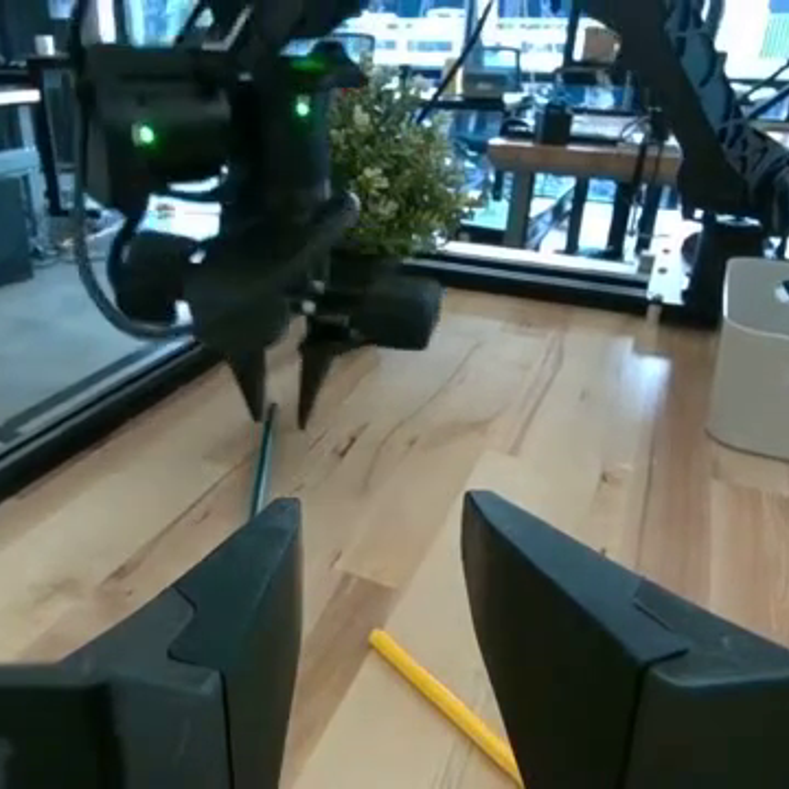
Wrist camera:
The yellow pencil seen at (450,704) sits 200 millimeters from the gripper's fingertips.
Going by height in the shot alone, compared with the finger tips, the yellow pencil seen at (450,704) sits lower.
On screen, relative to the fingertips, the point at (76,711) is lower.
